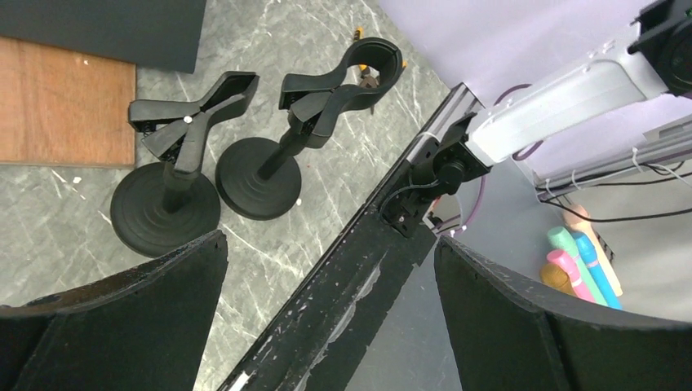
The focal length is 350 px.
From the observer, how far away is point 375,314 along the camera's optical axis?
481 mm

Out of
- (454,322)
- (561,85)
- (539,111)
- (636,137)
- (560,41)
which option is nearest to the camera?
(454,322)

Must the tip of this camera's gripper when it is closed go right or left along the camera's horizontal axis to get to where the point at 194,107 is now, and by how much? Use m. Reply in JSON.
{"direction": "left", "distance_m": 0.082}

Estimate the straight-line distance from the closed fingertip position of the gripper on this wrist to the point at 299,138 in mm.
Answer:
145

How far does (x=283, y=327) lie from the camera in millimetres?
418

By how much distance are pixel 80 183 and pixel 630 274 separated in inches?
44.97

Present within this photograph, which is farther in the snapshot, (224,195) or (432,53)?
(432,53)

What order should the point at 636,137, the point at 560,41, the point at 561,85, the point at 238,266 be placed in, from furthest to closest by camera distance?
1. the point at 636,137
2. the point at 560,41
3. the point at 238,266
4. the point at 561,85

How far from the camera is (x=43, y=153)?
1.112 feet

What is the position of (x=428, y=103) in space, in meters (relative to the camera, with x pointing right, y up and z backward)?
(0.160, 0.180, -0.673)

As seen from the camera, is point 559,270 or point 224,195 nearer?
point 224,195

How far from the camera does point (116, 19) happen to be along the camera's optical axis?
34.8cm

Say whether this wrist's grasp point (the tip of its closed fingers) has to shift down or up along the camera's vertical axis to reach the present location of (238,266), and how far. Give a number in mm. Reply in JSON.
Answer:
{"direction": "down", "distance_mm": 64}

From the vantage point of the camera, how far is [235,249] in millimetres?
418

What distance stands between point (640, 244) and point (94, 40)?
3.762 ft

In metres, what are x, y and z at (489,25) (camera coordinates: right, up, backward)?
(0.265, 0.317, -0.642)

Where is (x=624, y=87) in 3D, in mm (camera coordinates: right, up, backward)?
(249, 98, -310)

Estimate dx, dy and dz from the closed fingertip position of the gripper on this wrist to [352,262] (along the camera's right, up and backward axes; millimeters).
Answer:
(16, -73, -340)

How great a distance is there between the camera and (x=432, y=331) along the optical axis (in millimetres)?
523

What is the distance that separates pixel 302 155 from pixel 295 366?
10.74 inches

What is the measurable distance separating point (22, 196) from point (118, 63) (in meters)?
0.172

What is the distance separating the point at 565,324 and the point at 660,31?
0.332 meters

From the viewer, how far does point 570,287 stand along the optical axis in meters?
0.668

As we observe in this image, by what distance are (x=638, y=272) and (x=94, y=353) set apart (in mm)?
1134

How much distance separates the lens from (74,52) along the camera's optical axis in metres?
0.375

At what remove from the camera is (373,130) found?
580 mm

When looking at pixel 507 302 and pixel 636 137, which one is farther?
pixel 636 137
